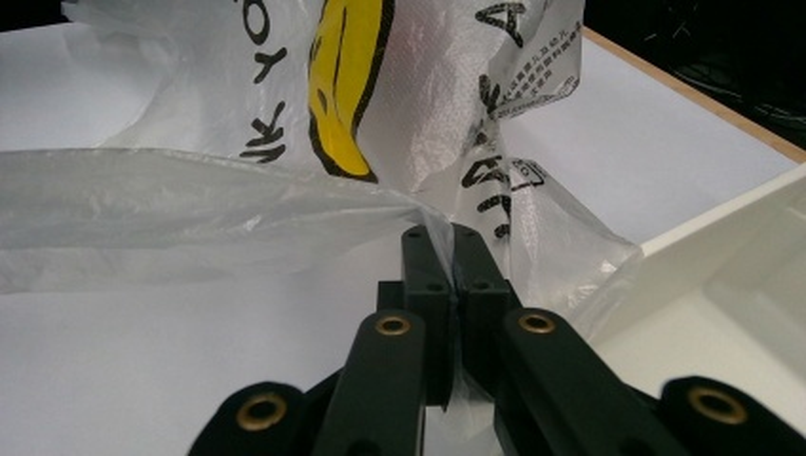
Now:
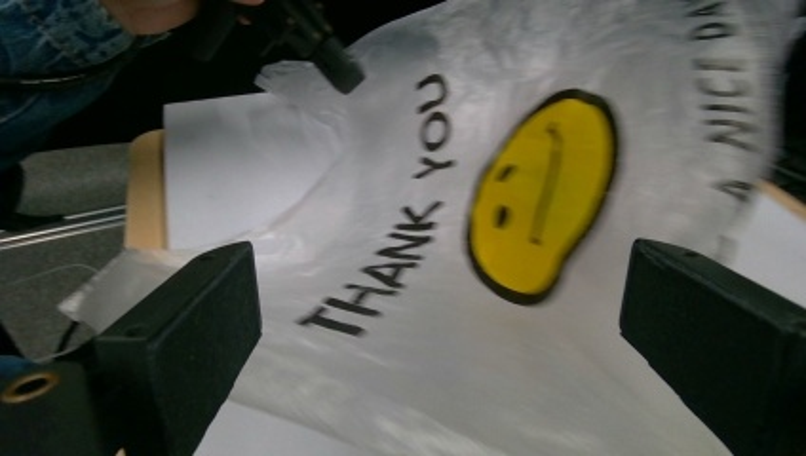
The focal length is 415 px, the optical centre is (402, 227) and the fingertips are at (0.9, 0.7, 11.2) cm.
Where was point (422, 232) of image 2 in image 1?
[275, 142]
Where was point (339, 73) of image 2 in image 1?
out of view
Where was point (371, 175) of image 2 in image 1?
[212, 91]
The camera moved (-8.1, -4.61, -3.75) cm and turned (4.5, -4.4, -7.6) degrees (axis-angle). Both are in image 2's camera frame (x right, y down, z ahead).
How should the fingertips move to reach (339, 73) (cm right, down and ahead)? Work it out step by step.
Match in image 1: out of view, so can't triangulate
Depth ~ 32.1 cm
Right of the camera = (x - centre x) * depth / focal length = (339 - 402) * 32.1 / 415 = -4.9 cm
Down from the camera = (y - centre y) * depth / focal length = (73 - 227) * 32.1 / 415 = -11.9 cm
Offset = (right, down, depth) - fingertips = (-4.9, -11.9, 32.1) - (0.9, 0.7, 11.2) = (-5.8, -12.6, 20.9) cm
Would closing now pinch that exact spot? no
